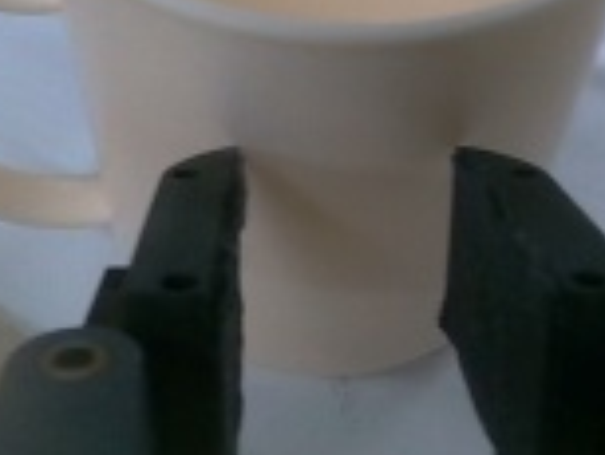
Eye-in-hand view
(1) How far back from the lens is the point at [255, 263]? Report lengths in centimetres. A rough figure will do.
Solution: about 12 centimeters
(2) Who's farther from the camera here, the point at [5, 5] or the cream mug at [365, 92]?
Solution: the point at [5, 5]
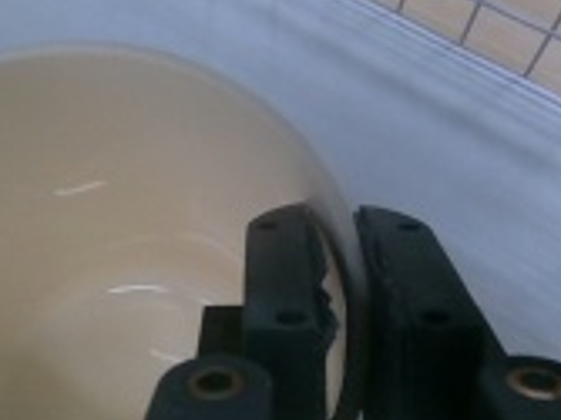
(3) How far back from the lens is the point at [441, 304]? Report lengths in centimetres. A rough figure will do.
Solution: about 8 centimeters
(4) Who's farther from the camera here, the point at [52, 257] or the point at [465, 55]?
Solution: the point at [465, 55]
